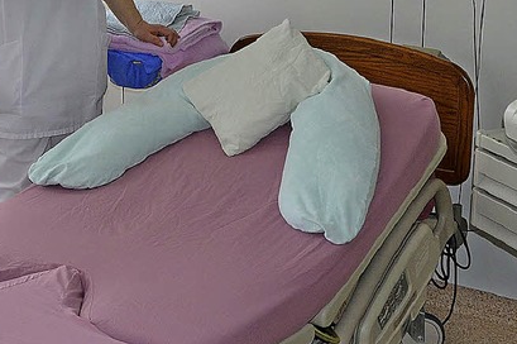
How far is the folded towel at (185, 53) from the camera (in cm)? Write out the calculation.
Endpoints: (109, 48), (221, 27)
True size ~ 35.1 cm
Apparent size = sqrt((221 - 109)**2 + (48 - 27)**2) = 114 px
Focal length ~ 1020 px
Distance from the camera = focal length * true size / apparent size = 1020 * 35.1 / 114 = 314.1 cm
